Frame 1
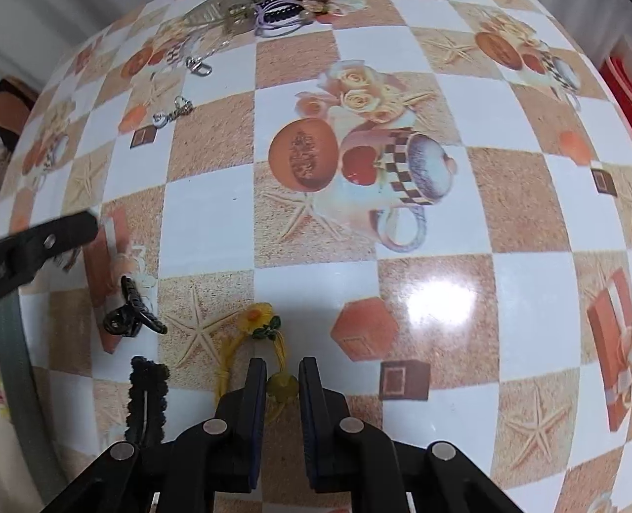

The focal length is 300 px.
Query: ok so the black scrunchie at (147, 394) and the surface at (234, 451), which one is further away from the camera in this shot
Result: the black scrunchie at (147, 394)
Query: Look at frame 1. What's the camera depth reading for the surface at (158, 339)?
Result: approximately 15.8cm
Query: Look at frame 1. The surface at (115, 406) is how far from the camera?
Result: approximately 15.1cm
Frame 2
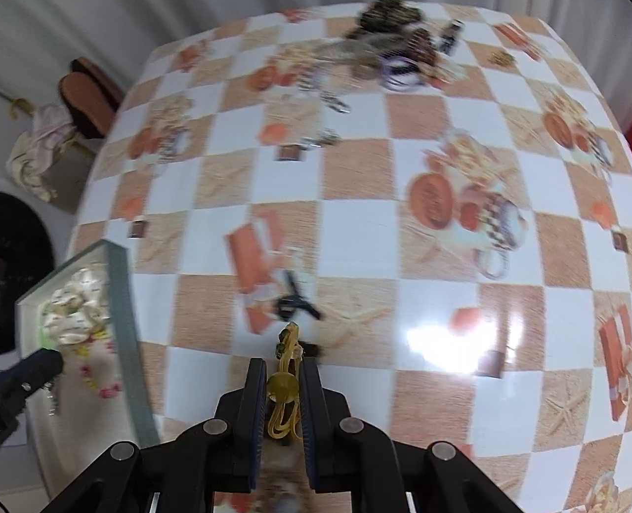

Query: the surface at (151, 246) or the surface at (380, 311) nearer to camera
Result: the surface at (380, 311)
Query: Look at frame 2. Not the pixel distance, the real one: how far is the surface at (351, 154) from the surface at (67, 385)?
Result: approximately 39.4cm
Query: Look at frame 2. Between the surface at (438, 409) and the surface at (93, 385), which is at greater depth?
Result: the surface at (93, 385)
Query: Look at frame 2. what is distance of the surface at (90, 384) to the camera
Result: approximately 23.3cm
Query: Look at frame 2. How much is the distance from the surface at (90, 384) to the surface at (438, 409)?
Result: approximately 33.1cm
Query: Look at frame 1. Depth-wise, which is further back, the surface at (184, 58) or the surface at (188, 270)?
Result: the surface at (184, 58)
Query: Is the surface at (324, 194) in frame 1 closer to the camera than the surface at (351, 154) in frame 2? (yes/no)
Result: yes
